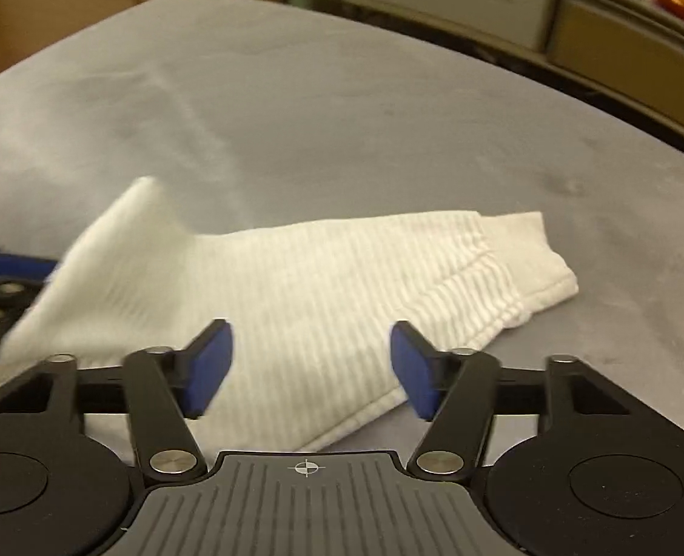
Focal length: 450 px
In camera coordinates, the ribbed cuff @ <539, 259> has a depth of 20.1 cm.
The camera's distance to point <448, 228> comes out to 21.1 cm.
Of point <589, 123> and point <450, 488>, the one in front from the camera's view is point <450, 488>.
